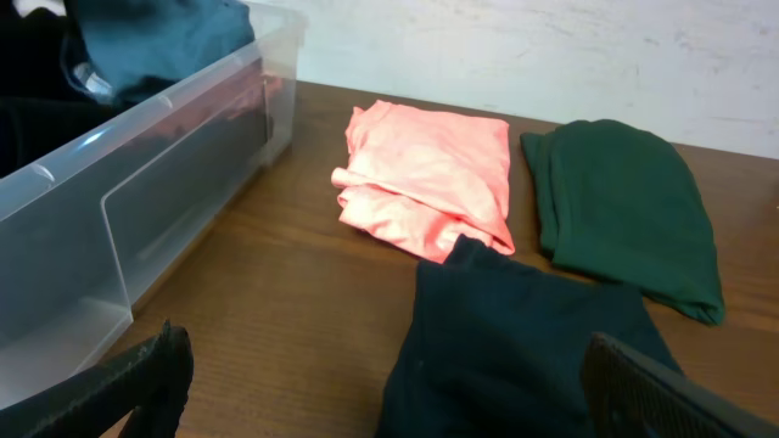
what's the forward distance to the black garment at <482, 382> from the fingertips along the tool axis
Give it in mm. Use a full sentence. The approach depth from the fingertips to the black garment at <482, 382> is about 92 mm.
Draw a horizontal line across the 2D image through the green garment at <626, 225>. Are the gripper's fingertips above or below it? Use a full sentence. The gripper's fingertips appear below the green garment at <626, 225> in the 2D image.
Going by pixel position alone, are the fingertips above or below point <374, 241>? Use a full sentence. In the photo, the fingertips are below point <374, 241>.
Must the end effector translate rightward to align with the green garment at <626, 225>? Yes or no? yes
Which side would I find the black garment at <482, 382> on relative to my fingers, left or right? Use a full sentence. The black garment at <482, 382> is positioned to the gripper's right.
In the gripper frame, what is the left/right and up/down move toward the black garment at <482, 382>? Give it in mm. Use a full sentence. Aligning the claw with the black garment at <482, 382> in the gripper's frame takes 54 mm right and 106 mm down.
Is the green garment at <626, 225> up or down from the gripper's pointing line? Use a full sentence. In the gripper frame, the vertical direction toward the green garment at <626, 225> is down.
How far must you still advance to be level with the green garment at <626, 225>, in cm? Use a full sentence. The fingertips would draw level with the green garment at <626, 225> after a forward move of 23.5 cm.
